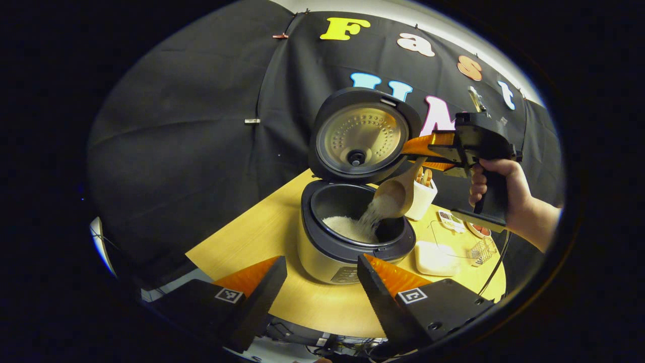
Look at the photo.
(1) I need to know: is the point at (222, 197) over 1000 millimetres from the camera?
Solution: no
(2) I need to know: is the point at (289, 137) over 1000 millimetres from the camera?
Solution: no
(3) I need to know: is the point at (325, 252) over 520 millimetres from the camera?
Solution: no
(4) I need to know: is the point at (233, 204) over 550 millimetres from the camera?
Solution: yes
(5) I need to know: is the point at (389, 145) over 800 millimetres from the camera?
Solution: no
